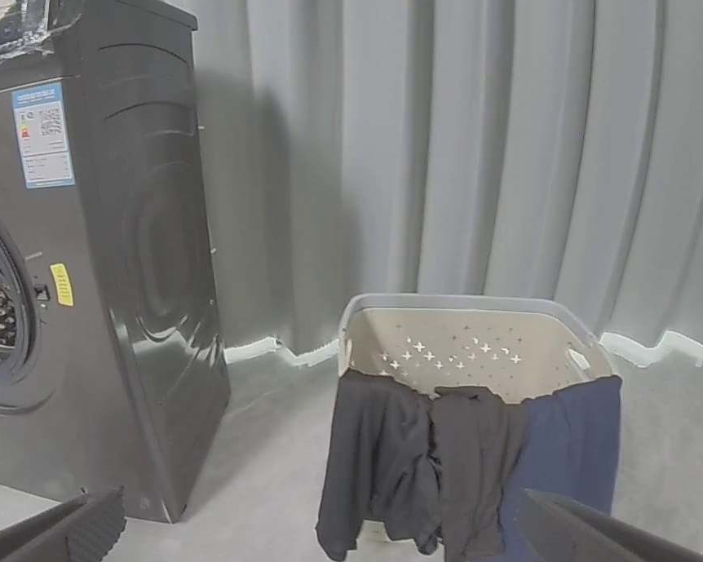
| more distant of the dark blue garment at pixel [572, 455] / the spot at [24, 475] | The spot at [24, 475] |
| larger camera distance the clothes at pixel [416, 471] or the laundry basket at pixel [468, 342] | The laundry basket |
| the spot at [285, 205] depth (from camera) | 92.5 centimeters |
